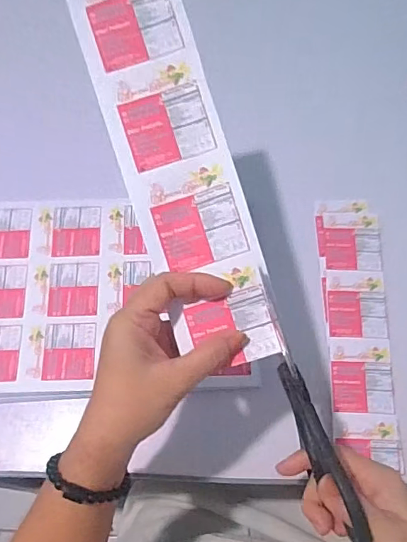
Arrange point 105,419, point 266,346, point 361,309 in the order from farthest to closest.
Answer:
point 361,309, point 266,346, point 105,419

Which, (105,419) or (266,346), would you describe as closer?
(105,419)

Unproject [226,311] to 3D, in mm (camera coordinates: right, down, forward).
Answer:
(16, 30, 336)

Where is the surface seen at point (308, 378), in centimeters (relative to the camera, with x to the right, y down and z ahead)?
(10.2, 10.5, 45.2)

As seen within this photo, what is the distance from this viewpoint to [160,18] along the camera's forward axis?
0.37m

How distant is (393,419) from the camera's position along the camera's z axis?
427mm

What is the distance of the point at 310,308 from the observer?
19.20 inches

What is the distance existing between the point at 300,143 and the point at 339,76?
10.2 centimetres

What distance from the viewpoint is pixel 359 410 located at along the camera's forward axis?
43.0 cm

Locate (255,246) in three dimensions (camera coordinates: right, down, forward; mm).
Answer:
(36, -15, 339)

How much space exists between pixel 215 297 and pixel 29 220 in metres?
0.28

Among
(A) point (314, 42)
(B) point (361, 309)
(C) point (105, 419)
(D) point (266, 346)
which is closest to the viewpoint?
(C) point (105, 419)

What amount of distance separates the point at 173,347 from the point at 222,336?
3.9 centimetres

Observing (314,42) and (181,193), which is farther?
(314,42)

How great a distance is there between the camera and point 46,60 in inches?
26.54

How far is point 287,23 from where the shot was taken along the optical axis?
686mm

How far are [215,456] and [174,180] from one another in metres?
0.25

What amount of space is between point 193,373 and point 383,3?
60.3 cm

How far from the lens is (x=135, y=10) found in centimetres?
37.3

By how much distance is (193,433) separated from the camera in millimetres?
436

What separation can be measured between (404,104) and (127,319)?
1.546 ft

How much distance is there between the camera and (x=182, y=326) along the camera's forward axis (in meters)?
0.34

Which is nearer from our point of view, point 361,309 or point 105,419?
point 105,419
